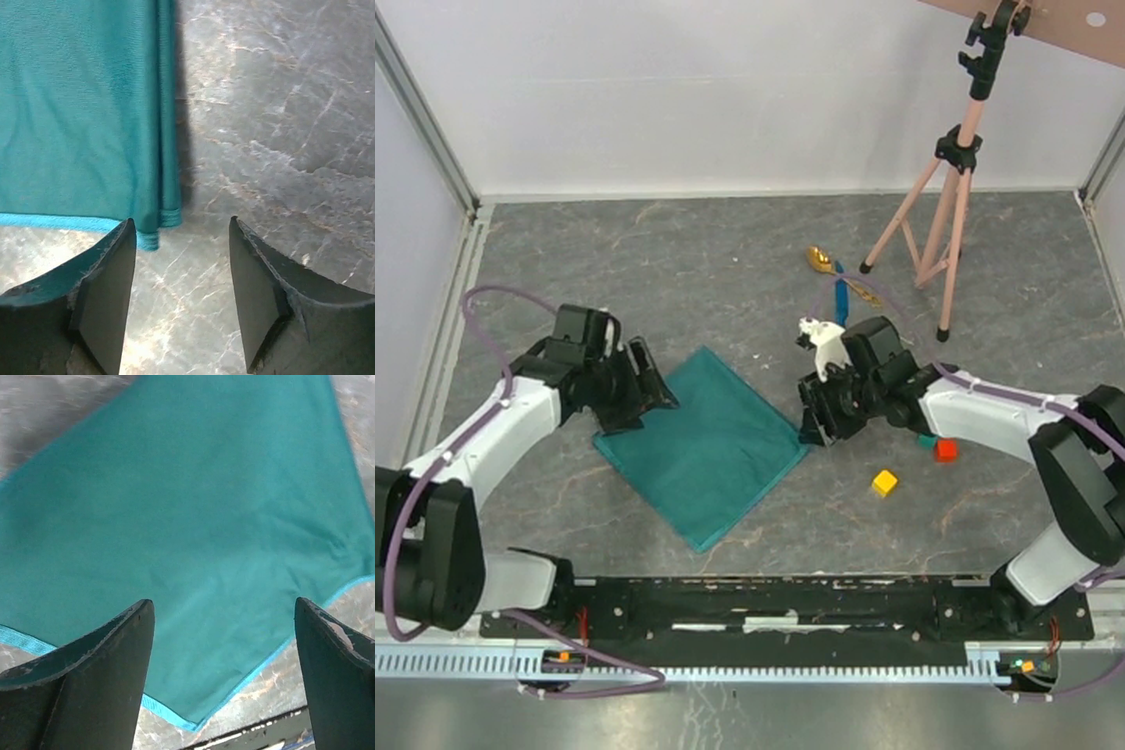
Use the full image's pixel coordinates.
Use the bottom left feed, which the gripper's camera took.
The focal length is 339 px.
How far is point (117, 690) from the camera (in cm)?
9.9
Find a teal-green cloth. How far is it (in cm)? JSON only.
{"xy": [156, 507], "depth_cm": 19.4}
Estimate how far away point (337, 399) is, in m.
0.221
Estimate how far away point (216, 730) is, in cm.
32.7
